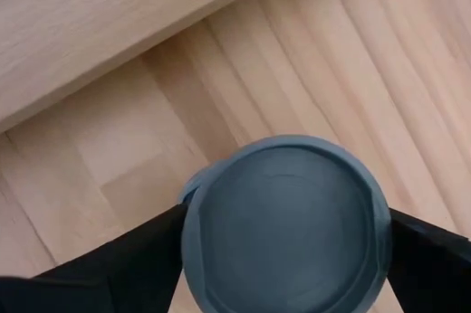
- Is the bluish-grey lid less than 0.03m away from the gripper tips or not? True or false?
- true
